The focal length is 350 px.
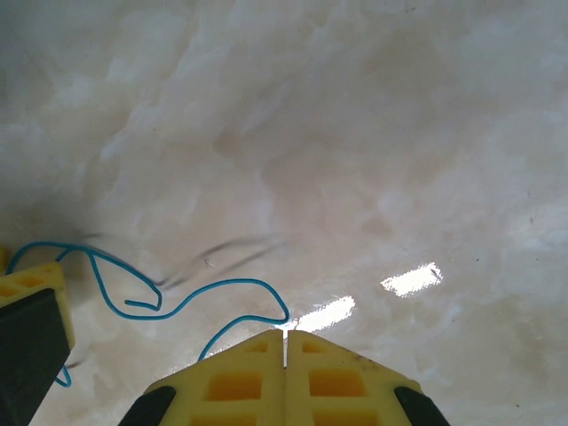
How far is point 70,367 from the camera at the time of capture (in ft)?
0.613

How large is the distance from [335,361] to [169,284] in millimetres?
120

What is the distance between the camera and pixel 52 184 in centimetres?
16.6

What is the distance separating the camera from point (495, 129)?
147 mm

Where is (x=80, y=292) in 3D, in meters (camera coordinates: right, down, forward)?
(-0.104, 0.039, 0.177)

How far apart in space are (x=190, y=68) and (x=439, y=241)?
0.135 m

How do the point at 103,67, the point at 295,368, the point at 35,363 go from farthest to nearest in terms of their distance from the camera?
the point at 103,67 → the point at 35,363 → the point at 295,368

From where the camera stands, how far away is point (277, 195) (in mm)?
160

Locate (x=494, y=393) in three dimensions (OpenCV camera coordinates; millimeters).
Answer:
(105, 88, 172)

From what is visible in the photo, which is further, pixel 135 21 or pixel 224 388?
pixel 135 21

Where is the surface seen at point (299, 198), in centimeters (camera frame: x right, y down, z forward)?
(0.7, -0.8, 15.9)

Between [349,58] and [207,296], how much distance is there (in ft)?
0.418

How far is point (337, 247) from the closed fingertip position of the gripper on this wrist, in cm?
7.6

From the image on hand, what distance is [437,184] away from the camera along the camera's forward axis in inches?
6.05

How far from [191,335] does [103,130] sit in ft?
0.352

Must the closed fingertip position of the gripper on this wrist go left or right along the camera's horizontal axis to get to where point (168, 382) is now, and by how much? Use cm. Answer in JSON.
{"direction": "left", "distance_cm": 2.3}

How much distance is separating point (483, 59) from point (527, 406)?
0.548 ft

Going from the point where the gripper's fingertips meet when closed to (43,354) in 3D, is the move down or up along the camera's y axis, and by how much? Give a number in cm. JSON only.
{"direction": "down", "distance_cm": 1.9}

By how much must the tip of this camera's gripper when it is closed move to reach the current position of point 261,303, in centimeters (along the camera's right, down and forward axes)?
(-1.2, 0.7, 7.8)

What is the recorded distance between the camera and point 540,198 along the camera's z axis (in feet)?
0.498

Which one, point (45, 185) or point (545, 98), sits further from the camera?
point (45, 185)

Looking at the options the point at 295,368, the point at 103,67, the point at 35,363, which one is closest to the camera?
the point at 295,368

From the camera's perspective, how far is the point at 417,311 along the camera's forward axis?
0.166 meters

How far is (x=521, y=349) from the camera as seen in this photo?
6.55 inches

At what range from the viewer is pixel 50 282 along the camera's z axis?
147mm

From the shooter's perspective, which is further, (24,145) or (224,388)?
(24,145)

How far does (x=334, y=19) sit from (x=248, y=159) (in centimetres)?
6.8
